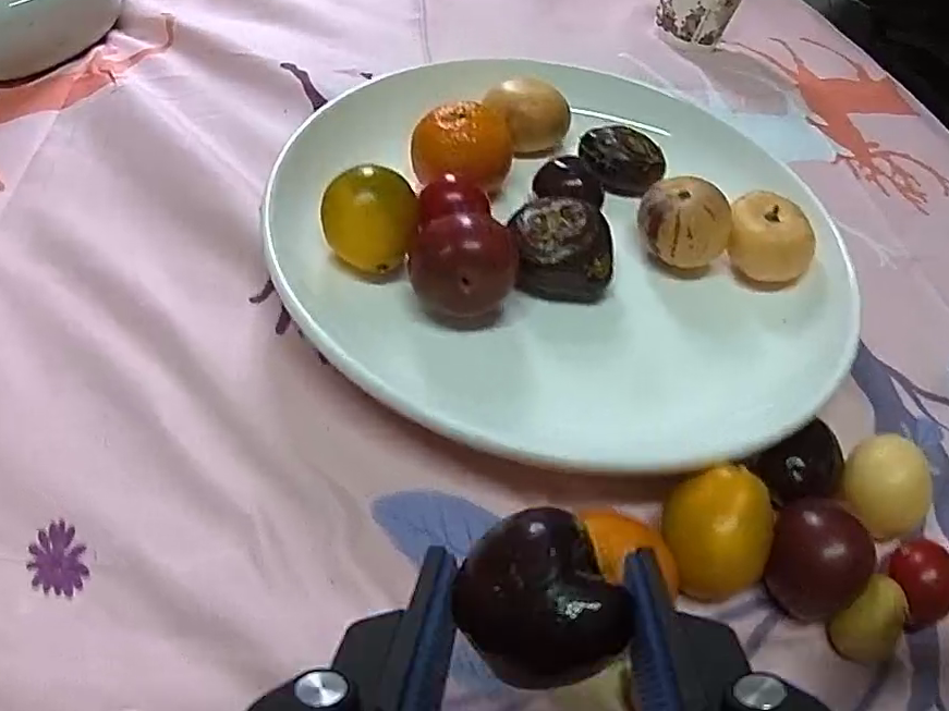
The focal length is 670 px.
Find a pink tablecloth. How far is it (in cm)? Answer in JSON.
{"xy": [102, 379], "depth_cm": 21.6}
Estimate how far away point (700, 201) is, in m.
0.270
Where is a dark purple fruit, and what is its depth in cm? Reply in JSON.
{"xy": [544, 613], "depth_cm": 10.5}
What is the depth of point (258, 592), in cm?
18.5
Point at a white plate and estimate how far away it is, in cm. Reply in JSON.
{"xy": [593, 401], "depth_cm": 24.2}
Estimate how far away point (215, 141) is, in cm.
30.9
